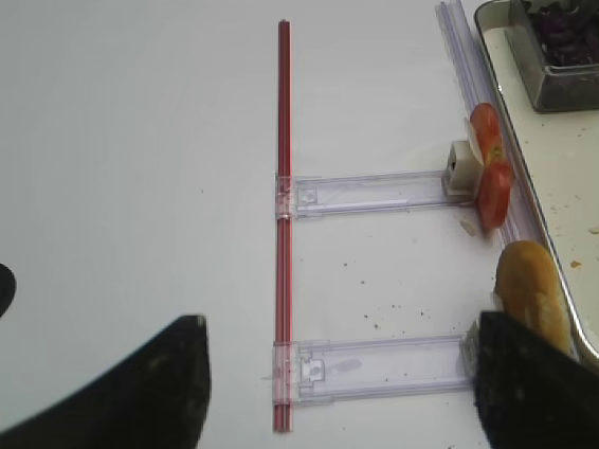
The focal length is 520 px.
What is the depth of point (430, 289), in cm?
36.0
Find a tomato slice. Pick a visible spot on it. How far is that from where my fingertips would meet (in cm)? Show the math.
Where the fingertips would meet: at (344, 349), depth ≈ 12.1 cm
Tomato slice: at (492, 200), depth ≈ 34.9 cm
Forward = object depth - fingertip depth = 34.9 - 12.1 = 22.8 cm
Right of the fingertips ≈ 10.2 cm
Down from the fingertips ≈ -4.7 cm
Distance = √(forward² + right² + down²) = √(22.8² + 10.2² + (-4.7)²) = 25.4 cm
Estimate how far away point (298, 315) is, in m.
0.353
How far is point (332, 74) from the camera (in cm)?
48.5
